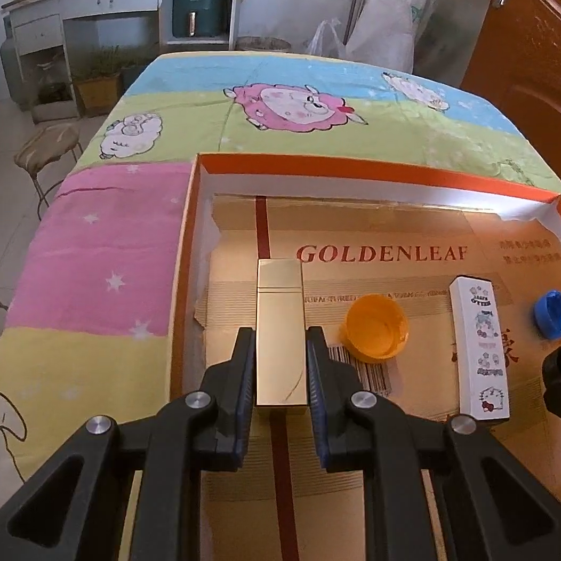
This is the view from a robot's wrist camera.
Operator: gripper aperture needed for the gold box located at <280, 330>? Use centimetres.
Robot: 1.8 cm
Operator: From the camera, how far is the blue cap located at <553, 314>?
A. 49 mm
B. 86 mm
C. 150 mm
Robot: C
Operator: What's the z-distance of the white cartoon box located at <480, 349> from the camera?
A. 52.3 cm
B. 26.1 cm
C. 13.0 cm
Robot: C
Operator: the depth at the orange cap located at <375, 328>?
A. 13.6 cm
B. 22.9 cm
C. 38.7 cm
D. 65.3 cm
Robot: A
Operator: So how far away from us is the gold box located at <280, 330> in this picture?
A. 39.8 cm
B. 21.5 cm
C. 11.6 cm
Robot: C
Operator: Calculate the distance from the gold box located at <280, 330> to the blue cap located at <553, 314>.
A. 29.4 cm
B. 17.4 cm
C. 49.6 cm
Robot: B
